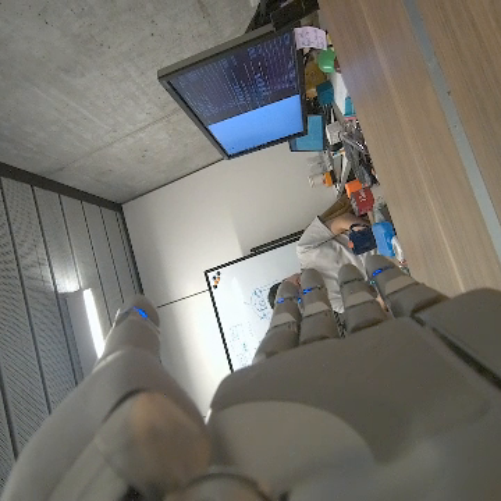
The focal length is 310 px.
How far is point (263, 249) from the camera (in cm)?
205.0
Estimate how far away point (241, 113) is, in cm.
105.3
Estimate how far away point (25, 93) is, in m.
1.303
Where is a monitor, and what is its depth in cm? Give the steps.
Pixel: (235, 85)
Edges: (189, 115), (302, 74)
Apparent size = √((302 - 189)² + (115 - 74)²) = 120 px
Real size ≈ 35.8 cm
Depth = focal length × real size / apparent size = 310 × 35.8 / 120 = 92.5 cm
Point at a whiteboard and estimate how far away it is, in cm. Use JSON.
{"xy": [241, 280], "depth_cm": 208.4}
